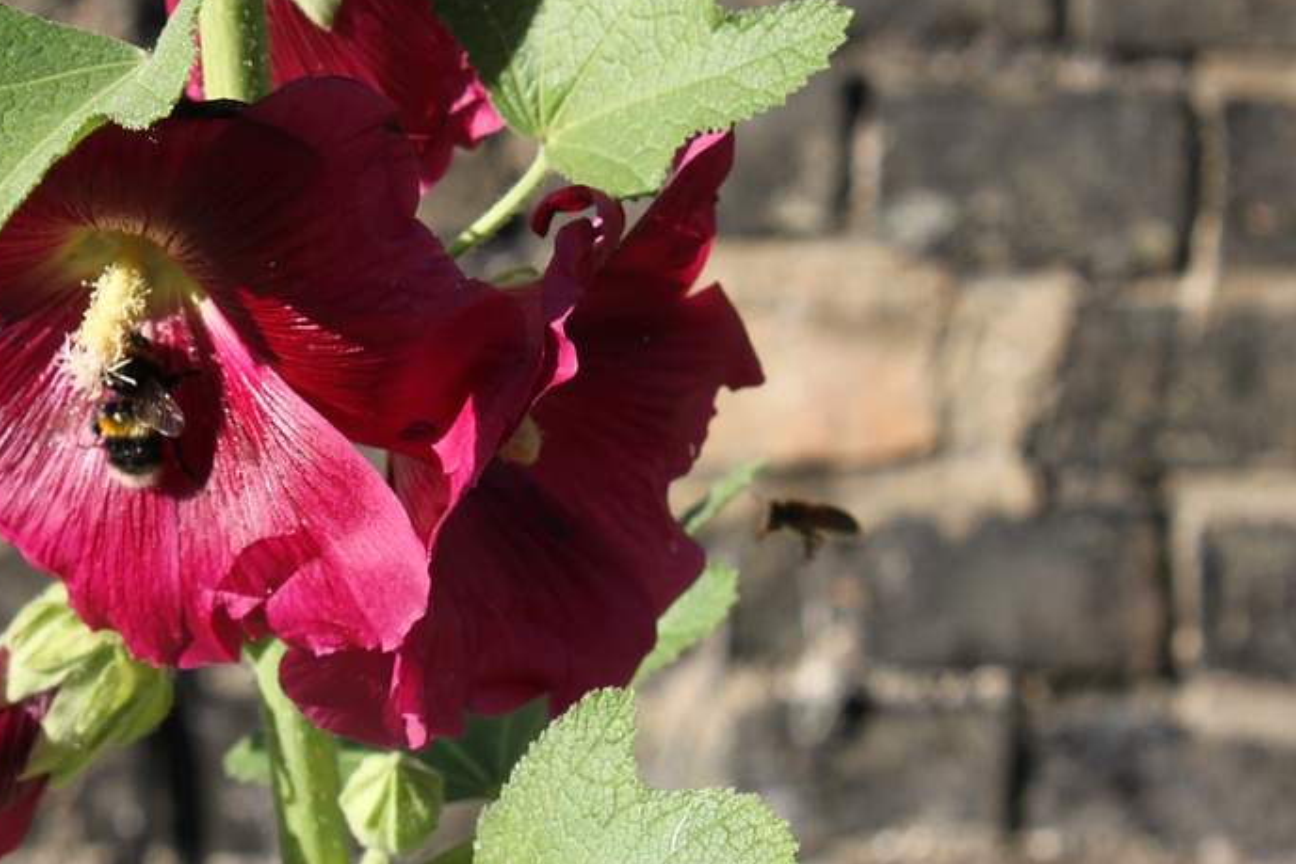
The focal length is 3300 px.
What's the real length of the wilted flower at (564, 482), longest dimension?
0.097 m
